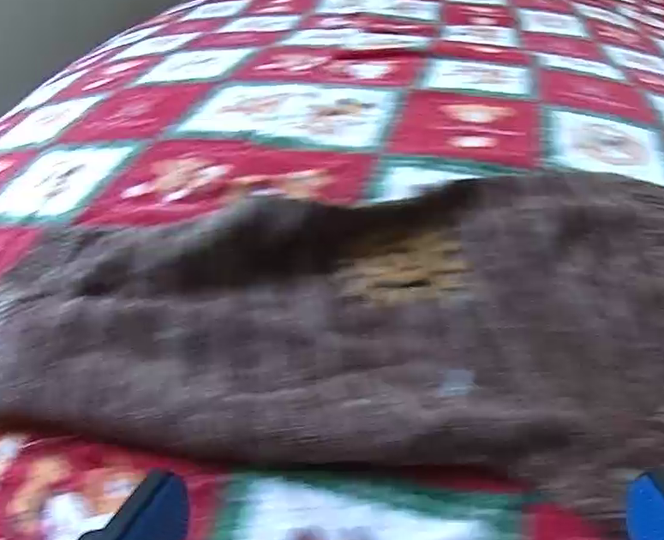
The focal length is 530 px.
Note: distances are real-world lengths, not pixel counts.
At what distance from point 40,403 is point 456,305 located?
0.159 m

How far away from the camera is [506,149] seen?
0.294 meters

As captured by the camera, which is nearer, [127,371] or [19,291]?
[127,371]

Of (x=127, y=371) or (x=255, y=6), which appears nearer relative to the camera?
(x=127, y=371)

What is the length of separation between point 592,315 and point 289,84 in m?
0.289

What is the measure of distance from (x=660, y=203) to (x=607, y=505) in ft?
0.573

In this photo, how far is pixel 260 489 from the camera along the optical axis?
0.490 ft

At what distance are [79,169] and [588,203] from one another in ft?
0.985

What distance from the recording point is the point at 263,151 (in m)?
0.308

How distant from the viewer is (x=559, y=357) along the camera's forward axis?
174mm

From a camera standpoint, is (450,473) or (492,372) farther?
(492,372)

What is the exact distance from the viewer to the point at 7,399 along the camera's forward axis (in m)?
0.160

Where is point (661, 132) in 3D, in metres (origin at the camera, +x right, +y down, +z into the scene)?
(0.230, -0.105, 0.312)

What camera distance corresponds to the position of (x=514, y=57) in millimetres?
429

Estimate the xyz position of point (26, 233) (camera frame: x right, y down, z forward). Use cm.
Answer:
(-17.4, -2.4, 26.1)

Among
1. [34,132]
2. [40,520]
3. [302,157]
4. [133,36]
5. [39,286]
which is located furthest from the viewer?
[133,36]

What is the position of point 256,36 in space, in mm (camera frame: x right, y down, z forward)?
(-84, -243, 505)

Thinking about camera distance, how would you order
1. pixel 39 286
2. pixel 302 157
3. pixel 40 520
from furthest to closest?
pixel 302 157 → pixel 39 286 → pixel 40 520

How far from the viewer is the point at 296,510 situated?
0.144 m

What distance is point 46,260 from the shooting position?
236 millimetres

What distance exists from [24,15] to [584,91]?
1381 mm

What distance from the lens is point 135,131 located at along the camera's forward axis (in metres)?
0.343
